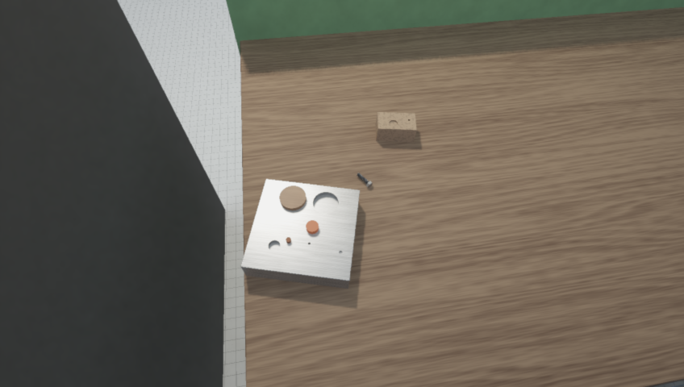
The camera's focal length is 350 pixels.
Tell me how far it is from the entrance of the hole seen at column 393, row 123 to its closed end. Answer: 0.4 centimeters
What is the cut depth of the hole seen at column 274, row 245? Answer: 0.8 centimeters
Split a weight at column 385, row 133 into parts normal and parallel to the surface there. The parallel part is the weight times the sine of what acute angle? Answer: 89 degrees
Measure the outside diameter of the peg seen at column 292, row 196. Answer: 4.9 centimeters
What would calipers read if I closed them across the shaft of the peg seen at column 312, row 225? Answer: 2.2 centimeters
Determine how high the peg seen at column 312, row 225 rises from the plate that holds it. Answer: 0.9 centimeters
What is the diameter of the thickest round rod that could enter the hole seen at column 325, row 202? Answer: 4.7 centimeters
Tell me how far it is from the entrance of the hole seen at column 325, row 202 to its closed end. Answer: 1.0 centimeters
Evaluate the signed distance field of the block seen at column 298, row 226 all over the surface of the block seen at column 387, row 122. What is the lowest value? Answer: 16.5 centimeters
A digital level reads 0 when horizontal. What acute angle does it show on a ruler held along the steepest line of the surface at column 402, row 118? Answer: 0 degrees
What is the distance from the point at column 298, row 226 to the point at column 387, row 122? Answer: 30.9 centimeters
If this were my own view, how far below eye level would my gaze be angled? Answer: 58 degrees
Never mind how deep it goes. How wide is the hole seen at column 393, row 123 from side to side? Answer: 1.8 centimeters
